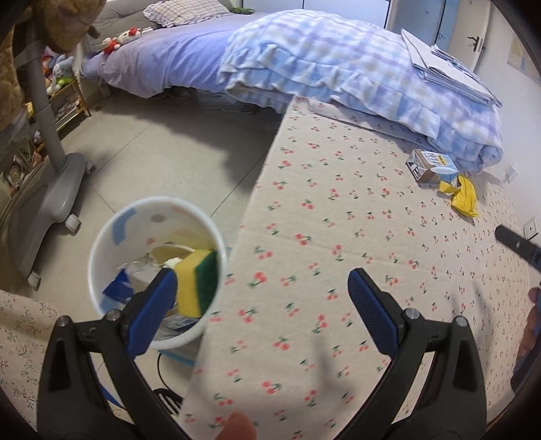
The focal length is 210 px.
- Please report the distance between the lens and the spot at pixel column 312, row 116. (in centimeters) Answer in JSON.
- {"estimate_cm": 34.5}
- Please report the distance between the lens and the spot at pixel column 226, row 60. (in centimeters) Answer in JSON.
- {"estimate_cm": 39.7}
- Please report the distance between the lens and the spot at pixel column 192, row 171. (in centimeters) Answer in JSON.
- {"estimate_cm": 67.6}
- Please report the distance between the lens and the spot at pixel column 398, row 234. (in centimeters) Answer in JSON.
- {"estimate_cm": 22.7}
- Please report the distance between the lens and the spot at pixel column 269, row 341. (in centimeters) Answer in JSON.
- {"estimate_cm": 16.5}
- Please report the distance between the lens and the spot at pixel column 396, row 91. (in centimeters) Answer in JSON.
- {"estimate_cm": 27.2}
